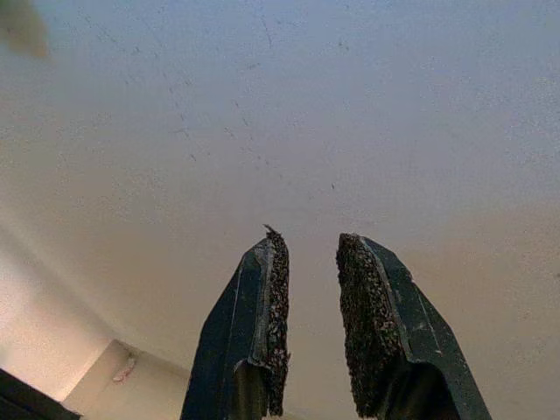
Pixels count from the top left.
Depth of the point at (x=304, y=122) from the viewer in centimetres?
20.4

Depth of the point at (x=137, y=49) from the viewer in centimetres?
22.9

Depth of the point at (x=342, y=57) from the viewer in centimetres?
16.8

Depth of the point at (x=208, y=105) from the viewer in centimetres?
23.2

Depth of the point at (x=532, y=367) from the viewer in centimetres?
25.5

